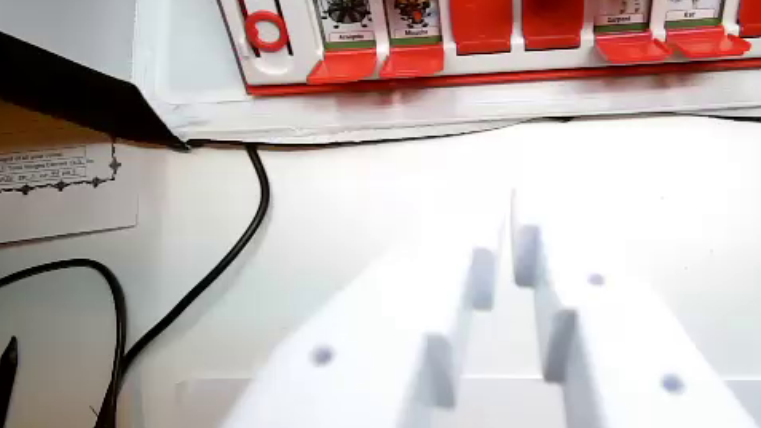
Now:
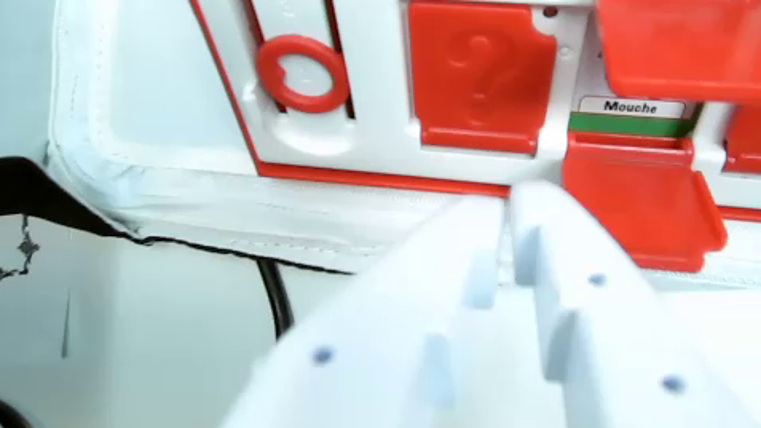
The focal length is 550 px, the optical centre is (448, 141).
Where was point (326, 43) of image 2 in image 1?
[275, 12]
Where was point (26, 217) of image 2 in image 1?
[113, 147]
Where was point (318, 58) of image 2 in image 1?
[273, 21]
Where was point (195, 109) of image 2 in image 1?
[212, 72]
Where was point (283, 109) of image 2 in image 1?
[258, 51]
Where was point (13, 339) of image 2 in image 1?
[105, 218]
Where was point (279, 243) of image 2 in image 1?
[262, 134]
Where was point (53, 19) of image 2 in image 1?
[134, 38]
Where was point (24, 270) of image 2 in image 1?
[112, 178]
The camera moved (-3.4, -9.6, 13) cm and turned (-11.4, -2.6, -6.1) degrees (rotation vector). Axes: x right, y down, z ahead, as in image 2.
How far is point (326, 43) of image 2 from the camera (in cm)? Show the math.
Same point in image 1: (275, 12)
Lens distortion: small
With the camera's turn undone = (275, 12) rotated by (11.4, 2.6, 6.1) degrees = (312, -126)
Disparity in y = -126 - 43 = -169 px
Pixels from centre = -126 - 141 = -267 px
Depth = (focal length × move down - pixels from centre × move ahead) / disparity = (550 × (-9.6) - (-267) × 13) / (-169) = (-5280 - (-3471)) / (-169) = -1809 / (-169) = 10.7 cm
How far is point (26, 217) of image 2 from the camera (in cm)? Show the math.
Same point in image 1: (113, 147)
Lens distortion: small
With the camera's turn undone = (113, 147) rotated by (11.4, 2.6, 6.1) degrees = (146, 3)
Disparity in y = 3 - 217 = -214 px
Pixels from centre = 3 - 141 = -138 px
Depth = (focal length × move down - pixels from centre × move ahead) / disparity = (550 × (-9.6) - (-138) × 13) / (-214) = (-5280 - (-1794)) / (-214) = -3486 / (-214) = 16.3 cm
